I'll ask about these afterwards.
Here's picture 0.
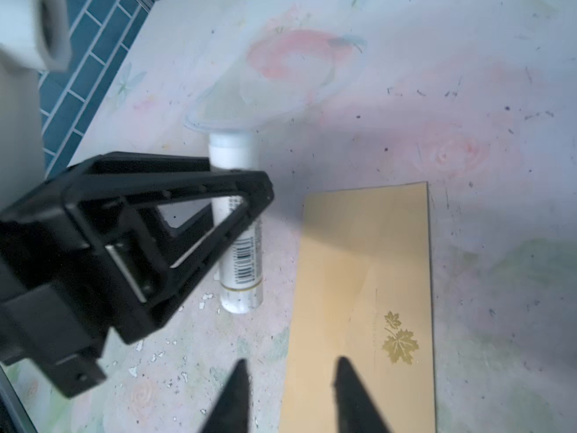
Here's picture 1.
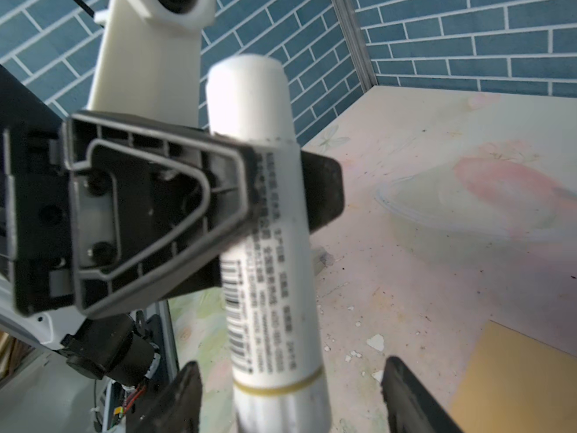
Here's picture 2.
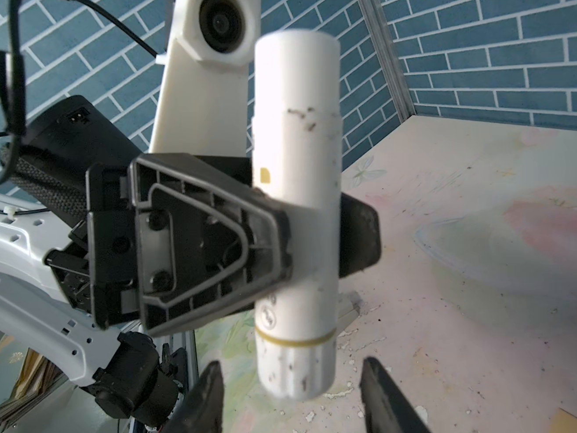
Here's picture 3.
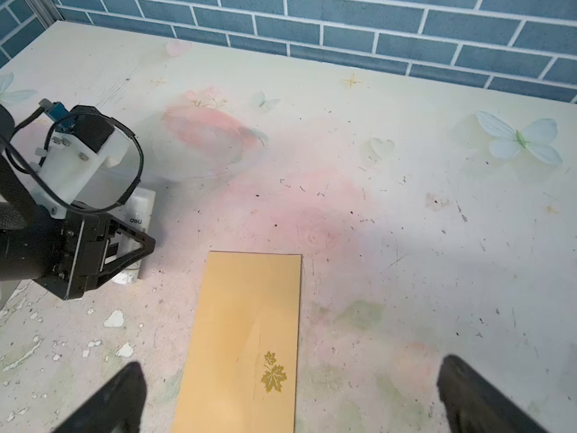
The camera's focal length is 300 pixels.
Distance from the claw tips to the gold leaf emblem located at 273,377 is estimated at 0.219 m.
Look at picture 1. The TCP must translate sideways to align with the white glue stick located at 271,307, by 0.003 m to the left.
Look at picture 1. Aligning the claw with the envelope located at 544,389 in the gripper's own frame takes 0.220 m to the right and 0.157 m down.
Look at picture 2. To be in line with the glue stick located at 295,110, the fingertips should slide 0.003 m to the right.
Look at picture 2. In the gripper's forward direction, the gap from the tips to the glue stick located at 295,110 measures 0.014 m.
